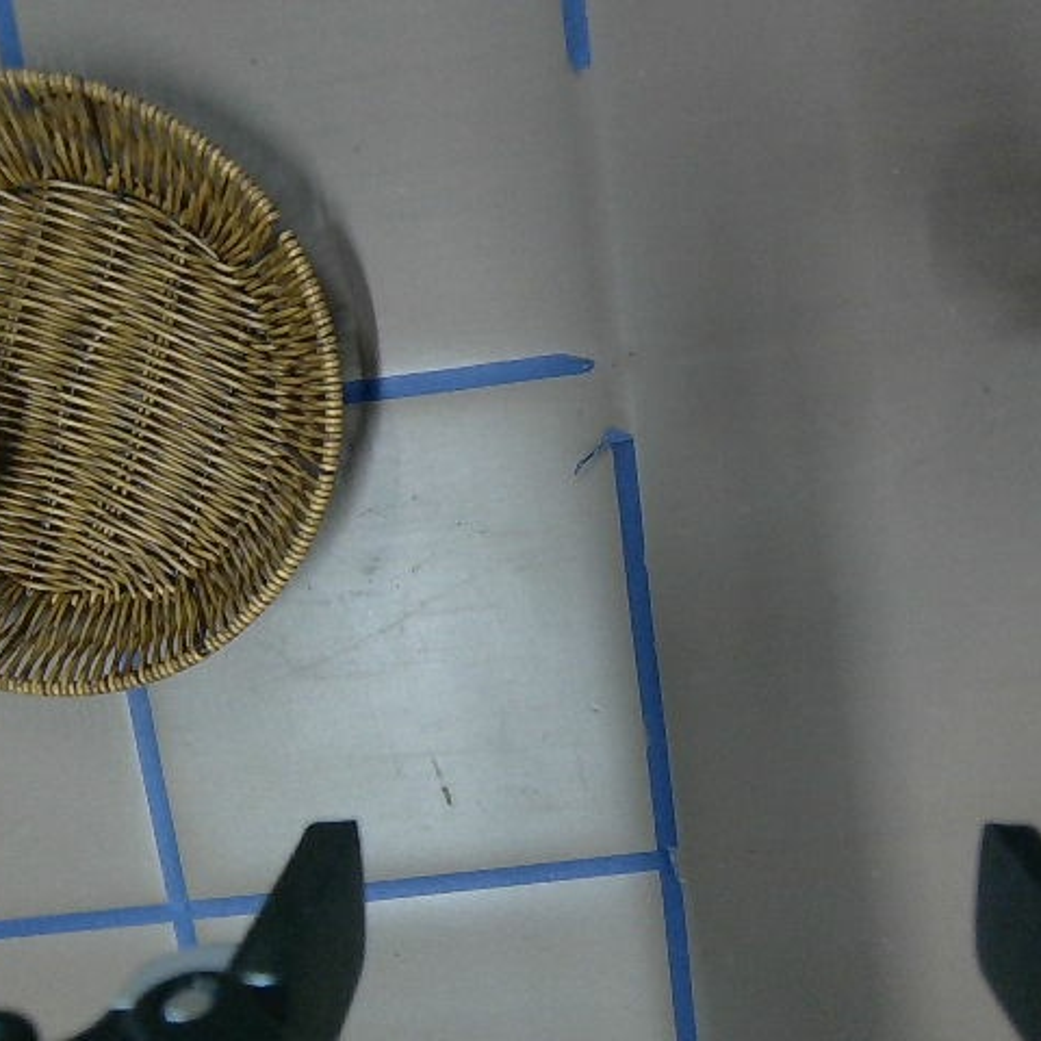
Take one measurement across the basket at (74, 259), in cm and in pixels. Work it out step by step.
Physical span ≈ 24.2 cm
Edges: (104, 85), (104, 690)
Apparent span = 690 - 85 = 605 px
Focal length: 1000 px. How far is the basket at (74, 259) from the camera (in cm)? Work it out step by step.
Distance from the camera = focal length · physical span / apparent span = 1000 · 24.2 / 605 = 40.0 cm
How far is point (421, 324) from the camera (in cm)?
43.5
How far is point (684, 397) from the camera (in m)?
0.439
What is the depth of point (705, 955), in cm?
48.1
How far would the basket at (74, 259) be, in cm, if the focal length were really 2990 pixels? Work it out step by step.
Distance from the camera = focal length · physical span / apparent span = 2990 · 24.2 / 605 = 119.6 cm
